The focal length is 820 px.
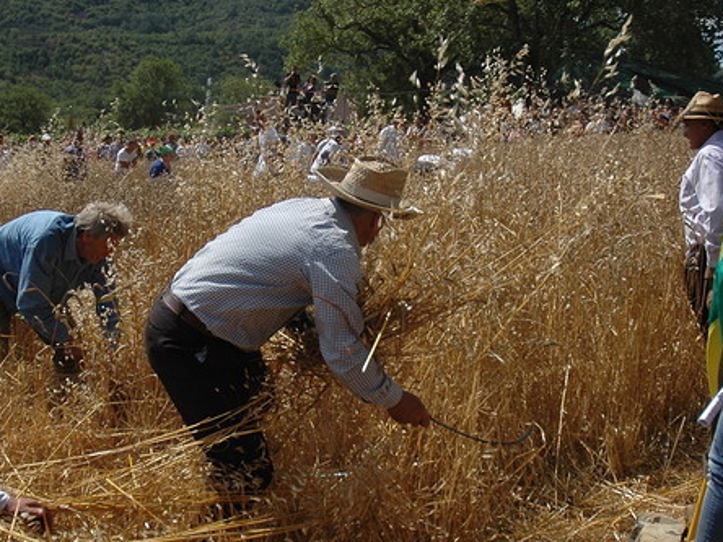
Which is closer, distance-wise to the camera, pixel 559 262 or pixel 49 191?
pixel 559 262

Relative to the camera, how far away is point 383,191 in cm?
267

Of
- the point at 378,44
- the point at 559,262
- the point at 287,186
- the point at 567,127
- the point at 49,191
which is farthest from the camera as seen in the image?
the point at 378,44

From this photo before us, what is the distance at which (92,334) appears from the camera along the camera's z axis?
148 inches

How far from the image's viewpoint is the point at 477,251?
350cm

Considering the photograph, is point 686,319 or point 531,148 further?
point 531,148

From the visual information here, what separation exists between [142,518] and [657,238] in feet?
11.0

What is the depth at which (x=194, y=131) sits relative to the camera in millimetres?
6105

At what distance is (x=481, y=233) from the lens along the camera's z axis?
3771mm

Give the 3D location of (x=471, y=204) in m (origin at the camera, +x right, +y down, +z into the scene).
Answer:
(0.54, -0.33, 4.11)

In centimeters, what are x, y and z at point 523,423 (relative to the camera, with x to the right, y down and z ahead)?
(73, 69, 369)

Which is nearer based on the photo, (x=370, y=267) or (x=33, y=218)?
(x=370, y=267)

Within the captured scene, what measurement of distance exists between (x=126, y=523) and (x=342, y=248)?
1.08 meters

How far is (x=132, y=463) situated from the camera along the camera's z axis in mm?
2764

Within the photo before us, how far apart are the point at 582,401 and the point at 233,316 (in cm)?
193

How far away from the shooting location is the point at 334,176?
118 inches

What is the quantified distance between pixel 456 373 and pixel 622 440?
36.7 inches

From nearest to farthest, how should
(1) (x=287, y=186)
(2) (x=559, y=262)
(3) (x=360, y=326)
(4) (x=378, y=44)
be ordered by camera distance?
(3) (x=360, y=326) < (2) (x=559, y=262) < (1) (x=287, y=186) < (4) (x=378, y=44)

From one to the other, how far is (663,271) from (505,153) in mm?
1178

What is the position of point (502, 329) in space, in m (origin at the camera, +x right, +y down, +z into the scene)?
(0.61, 0.26, 3.56)

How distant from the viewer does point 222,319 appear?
263 centimetres

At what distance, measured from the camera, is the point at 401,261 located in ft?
10.5

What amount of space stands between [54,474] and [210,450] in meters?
0.51
